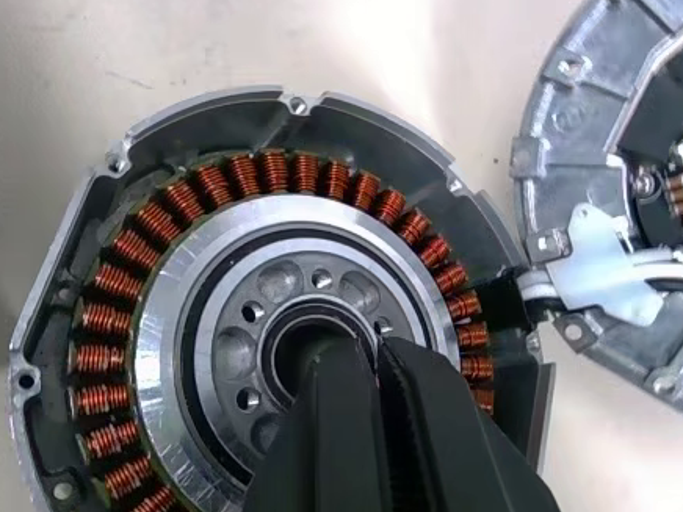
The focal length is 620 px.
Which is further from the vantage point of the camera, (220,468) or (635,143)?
(635,143)

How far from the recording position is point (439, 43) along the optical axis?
159 mm

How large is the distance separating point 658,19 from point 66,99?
111 mm

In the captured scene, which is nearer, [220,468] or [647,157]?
[220,468]

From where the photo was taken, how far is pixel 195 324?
0.315ft

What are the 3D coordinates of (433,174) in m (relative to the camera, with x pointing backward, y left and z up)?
(-0.117, -0.017, 0.015)

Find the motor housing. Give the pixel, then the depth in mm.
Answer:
[276, 368], 98 mm

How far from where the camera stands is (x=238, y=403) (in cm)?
9.6

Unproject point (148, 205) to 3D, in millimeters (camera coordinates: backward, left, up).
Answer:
(-96, 31, 8)

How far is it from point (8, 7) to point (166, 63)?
0.102 feet

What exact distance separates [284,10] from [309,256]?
6.9 cm

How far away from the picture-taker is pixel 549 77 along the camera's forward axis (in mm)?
123

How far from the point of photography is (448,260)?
0.407ft

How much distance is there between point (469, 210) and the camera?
0.121 meters

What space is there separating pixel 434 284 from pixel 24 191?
0.077 meters

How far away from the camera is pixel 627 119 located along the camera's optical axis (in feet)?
0.394

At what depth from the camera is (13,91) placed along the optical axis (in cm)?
11.4
